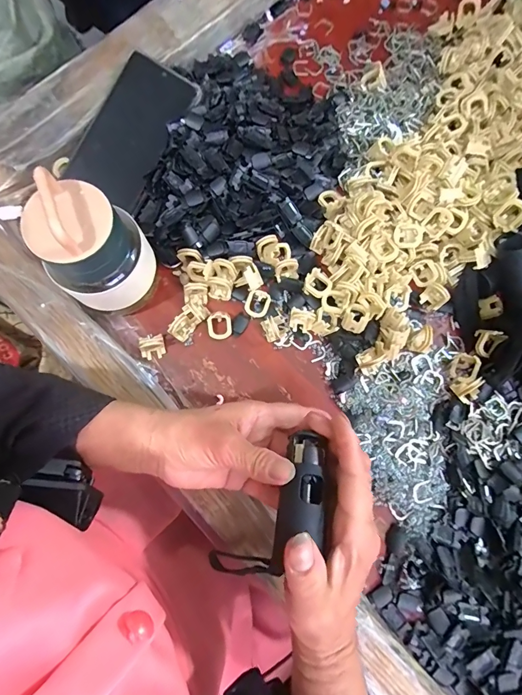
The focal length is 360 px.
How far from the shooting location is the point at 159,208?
1.104 feet

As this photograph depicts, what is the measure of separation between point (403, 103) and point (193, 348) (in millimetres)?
326

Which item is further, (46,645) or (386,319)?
(386,319)

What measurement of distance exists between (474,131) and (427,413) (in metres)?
0.285

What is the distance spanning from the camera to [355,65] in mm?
393

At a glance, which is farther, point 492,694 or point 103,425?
point 492,694

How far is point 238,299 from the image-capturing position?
0.346 meters

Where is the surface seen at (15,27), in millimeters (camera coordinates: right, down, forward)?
(-257, -335, 377)

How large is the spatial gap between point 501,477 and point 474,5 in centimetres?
48.0

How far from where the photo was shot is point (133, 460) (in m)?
0.253

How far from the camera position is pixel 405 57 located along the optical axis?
0.391m

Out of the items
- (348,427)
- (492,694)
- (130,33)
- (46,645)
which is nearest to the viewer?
(46,645)

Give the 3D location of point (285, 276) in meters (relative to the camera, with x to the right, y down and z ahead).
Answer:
(0.024, -0.068, 0.347)

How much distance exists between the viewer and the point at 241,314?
34.5 cm

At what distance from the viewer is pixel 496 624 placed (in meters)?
0.287

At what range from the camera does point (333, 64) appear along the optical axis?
394 mm

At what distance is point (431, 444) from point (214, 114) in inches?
14.21

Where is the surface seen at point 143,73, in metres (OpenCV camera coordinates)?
(-0.110, -0.256, 0.337)

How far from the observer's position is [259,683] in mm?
229

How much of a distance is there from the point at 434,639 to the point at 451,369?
0.220 m

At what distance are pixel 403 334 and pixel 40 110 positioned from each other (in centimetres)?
39.9

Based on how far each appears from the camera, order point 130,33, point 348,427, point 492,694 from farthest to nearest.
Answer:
point 130,33
point 492,694
point 348,427

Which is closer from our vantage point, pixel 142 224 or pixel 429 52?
pixel 142 224
